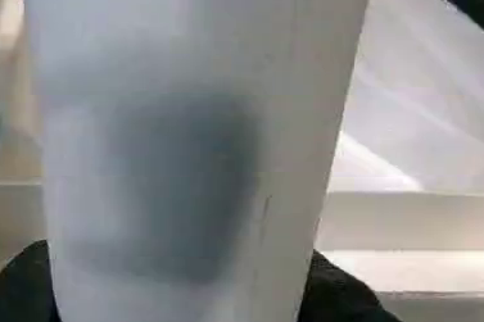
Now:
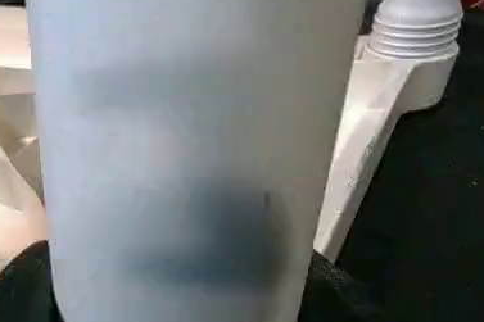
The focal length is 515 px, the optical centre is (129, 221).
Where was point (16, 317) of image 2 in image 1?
on the gripper
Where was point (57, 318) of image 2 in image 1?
on the gripper
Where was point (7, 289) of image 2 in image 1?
on the gripper
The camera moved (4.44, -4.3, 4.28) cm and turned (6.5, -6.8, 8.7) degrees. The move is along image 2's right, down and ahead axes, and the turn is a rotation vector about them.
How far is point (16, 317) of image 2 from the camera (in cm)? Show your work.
In image 1: it moves with the camera, so can't triangulate
Depth by eye ≈ 7.7 cm
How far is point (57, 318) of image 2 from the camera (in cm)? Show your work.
In image 1: it moves with the camera, so can't triangulate
Depth by eye ≈ 8.2 cm
